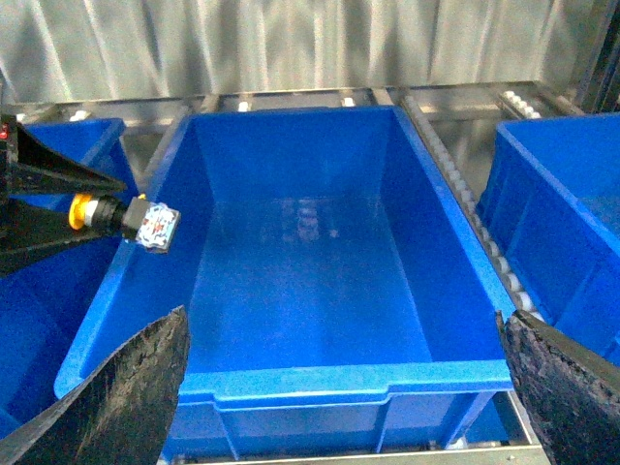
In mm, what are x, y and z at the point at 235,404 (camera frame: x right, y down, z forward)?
(-54, 120, 277)

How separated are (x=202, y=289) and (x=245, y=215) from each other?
0.649 ft

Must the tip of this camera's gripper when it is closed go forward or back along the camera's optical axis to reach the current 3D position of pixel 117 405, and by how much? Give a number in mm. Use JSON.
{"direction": "back", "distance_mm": 28}

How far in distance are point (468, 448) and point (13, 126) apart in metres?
0.472

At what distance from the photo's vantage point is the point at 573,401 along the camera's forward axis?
0.076m

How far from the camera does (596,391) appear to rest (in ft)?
0.232

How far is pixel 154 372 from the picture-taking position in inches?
3.28

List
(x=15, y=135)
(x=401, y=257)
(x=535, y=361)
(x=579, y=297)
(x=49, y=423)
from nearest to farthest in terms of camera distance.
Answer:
(x=49, y=423) < (x=535, y=361) < (x=15, y=135) < (x=579, y=297) < (x=401, y=257)

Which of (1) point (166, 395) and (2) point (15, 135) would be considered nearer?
(1) point (166, 395)

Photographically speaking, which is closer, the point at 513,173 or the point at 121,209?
the point at 121,209

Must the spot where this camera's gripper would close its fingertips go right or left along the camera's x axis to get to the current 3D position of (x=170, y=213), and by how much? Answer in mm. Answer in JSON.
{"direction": "left", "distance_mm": 109}

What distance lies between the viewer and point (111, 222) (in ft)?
0.871

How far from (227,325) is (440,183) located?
340mm

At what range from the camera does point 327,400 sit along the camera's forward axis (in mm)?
280

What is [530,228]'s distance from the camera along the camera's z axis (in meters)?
0.538

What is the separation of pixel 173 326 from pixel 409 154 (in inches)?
21.33

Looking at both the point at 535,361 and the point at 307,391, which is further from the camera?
the point at 307,391

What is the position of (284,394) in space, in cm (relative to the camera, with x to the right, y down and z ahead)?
(-1.8, 11.1, 27.2)

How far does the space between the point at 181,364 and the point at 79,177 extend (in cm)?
21.3

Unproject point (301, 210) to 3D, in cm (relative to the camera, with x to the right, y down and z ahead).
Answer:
(-1.7, -5.1, 74.2)

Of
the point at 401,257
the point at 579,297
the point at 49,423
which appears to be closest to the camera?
the point at 49,423

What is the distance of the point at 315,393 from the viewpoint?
0.273 metres

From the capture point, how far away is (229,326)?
0.527 meters

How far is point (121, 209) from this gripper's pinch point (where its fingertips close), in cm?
22.3

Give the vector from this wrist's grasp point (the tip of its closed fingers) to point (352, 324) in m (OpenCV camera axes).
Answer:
(0.049, 0.096, 0.428)

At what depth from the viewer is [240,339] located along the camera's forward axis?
0.511m

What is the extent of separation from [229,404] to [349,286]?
13.12 inches
